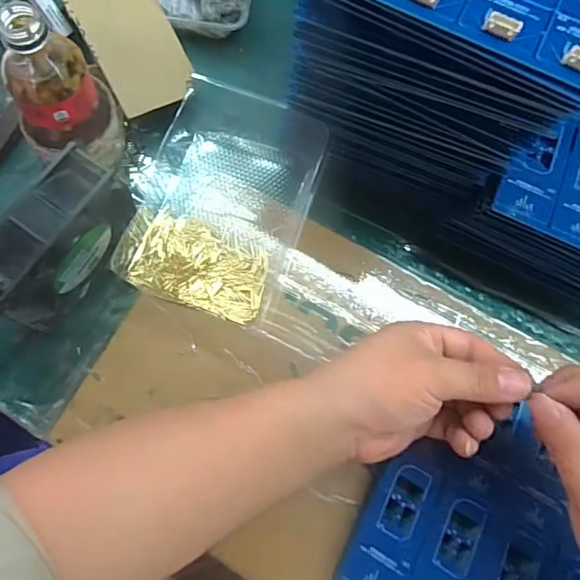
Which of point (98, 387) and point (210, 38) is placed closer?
point (98, 387)

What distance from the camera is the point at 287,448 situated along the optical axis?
0.34 metres

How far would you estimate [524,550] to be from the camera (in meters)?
0.40

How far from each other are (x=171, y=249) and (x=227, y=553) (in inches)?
8.96

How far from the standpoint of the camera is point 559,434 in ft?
1.04

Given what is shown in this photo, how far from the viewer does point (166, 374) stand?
39.3cm

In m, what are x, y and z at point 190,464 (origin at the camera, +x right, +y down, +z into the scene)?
(-0.067, 0.108, 0.331)

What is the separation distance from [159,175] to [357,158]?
17.6 centimetres

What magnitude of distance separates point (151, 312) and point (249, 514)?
0.16 m

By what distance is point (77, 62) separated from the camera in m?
0.32

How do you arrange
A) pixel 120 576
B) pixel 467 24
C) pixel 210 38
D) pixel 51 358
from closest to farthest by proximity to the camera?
pixel 467 24 → pixel 120 576 → pixel 51 358 → pixel 210 38

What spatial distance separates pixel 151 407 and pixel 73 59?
0.898 ft

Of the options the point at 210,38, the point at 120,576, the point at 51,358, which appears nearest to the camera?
the point at 120,576

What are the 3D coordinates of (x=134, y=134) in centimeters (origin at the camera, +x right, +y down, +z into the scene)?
(-15.1, -14.9, 43.0)

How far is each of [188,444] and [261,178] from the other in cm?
23.0

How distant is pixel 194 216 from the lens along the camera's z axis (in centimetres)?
41.8

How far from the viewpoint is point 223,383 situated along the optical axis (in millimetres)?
404

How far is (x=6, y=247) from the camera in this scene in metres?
0.28

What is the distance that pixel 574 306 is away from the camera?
460 mm

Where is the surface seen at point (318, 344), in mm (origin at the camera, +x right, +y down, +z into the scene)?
(19, 40, 420)

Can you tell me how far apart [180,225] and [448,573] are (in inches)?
12.32

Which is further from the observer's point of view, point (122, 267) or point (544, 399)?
point (122, 267)
